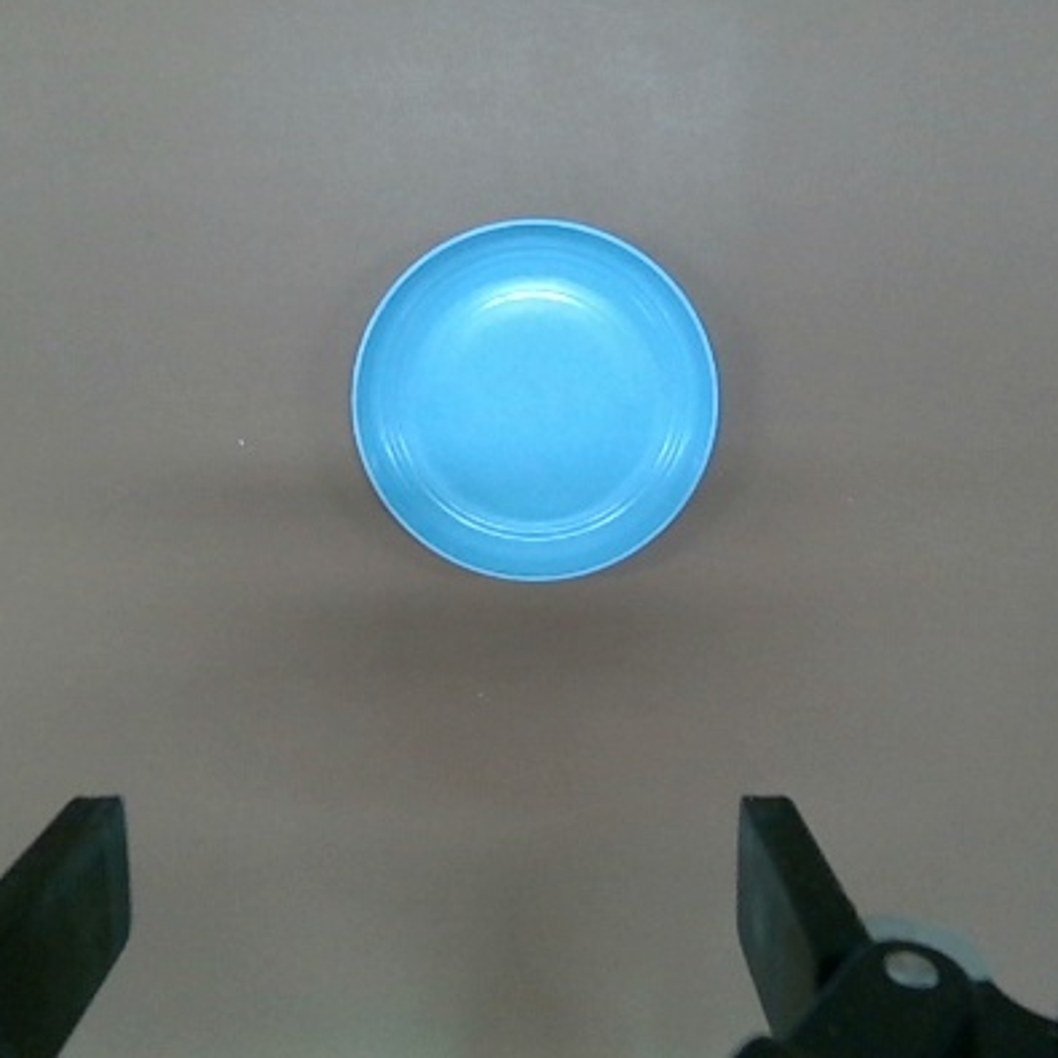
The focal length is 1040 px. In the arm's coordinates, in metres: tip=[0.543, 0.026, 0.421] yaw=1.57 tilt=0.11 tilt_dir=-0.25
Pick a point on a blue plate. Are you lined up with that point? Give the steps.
Blue plate: at (537, 400)
Where the gripper would land: (502, 392)
Error right in the image: about 0.019 m
Error up in the image: about -0.004 m
Image right, in the arm's axes = (cos(yaw), sin(yaw)) = (cos(1.57), sin(1.57)) = (0.001, 1.000)
Image up, in the arm's axes = (-sin(yaw), cos(yaw)) = (-1.000, 0.001)
Move = error right * image right + error up * image up = 0.019 * (0.001, 1.000) + (-0.004) * (-1.000, 0.001) = (0.004, 0.019) m
New position = tip + move = (0.543, 0.026) + (0.004, 0.019) = (0.547, 0.045) m
Distance to move = sqrt(0.004^2 + 0.019^2) = 0.019 m
Lined up (within 0.02 m)? 0.019 < 0.02, so yes
